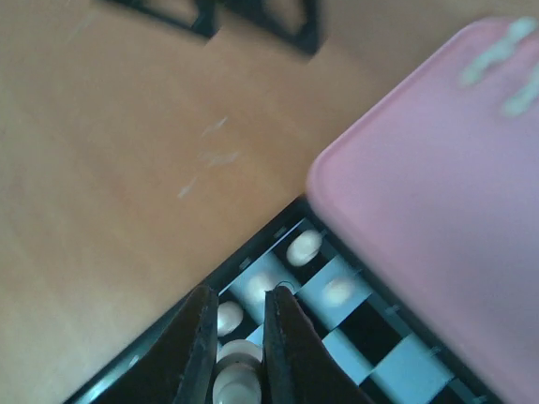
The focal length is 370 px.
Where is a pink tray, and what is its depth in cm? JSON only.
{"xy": [427, 186], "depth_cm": 26.9}
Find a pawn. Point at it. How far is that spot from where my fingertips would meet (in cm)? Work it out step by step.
Where the fingertips would meet: pixel (243, 308), depth: about 9.5 cm
Pawn: pixel (305, 248), depth: about 24.7 cm
Ahead = object depth - fingertip depth = 24.7 - 9.5 = 15.2 cm
Right of the fingertips: about 4.3 cm
Down from the fingertips: about 1.3 cm
Distance = sqrt(ahead^2 + right^2 + down^2) = sqrt(15.2^2 + 4.3^2 + 1.3^2) = 15.8 cm
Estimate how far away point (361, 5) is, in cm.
33.0
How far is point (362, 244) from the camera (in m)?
0.26
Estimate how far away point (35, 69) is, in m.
0.34
